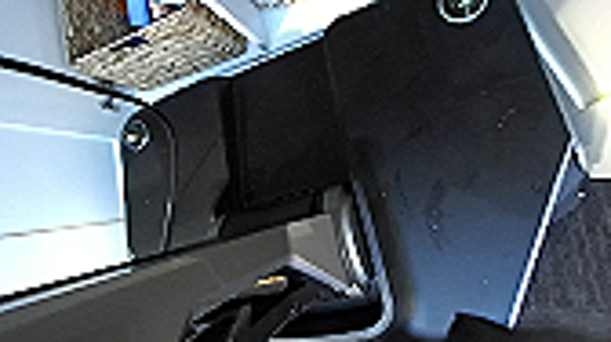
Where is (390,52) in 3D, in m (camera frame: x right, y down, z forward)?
(0.125, -0.160, 0.418)

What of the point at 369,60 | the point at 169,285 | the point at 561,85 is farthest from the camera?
the point at 369,60

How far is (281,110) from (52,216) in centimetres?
47.0

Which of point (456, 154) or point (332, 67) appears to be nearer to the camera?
point (456, 154)

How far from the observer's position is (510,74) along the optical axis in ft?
1.177

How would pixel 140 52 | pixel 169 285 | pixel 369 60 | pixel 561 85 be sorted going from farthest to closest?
pixel 140 52 > pixel 369 60 > pixel 561 85 > pixel 169 285

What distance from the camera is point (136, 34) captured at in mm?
569

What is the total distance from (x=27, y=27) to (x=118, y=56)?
24.0 centimetres

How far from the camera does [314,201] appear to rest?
35.0 cm

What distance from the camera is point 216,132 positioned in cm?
51.4

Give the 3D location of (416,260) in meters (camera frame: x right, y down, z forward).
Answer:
(0.139, 0.100, 0.367)

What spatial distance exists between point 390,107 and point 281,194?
197mm

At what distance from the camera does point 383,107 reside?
41.2cm

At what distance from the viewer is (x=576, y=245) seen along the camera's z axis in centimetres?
56.6

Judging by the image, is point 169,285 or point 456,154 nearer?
point 169,285

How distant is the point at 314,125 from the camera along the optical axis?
481 mm

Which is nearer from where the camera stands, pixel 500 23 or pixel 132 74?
pixel 500 23

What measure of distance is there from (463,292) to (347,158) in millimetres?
214

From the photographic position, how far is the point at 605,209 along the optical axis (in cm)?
55.1

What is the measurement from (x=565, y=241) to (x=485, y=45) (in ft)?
1.416

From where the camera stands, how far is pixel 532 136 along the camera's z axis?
1.125ft

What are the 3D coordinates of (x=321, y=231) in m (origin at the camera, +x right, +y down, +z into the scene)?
(0.023, 0.052, 0.290)

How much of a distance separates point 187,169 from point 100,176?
289mm
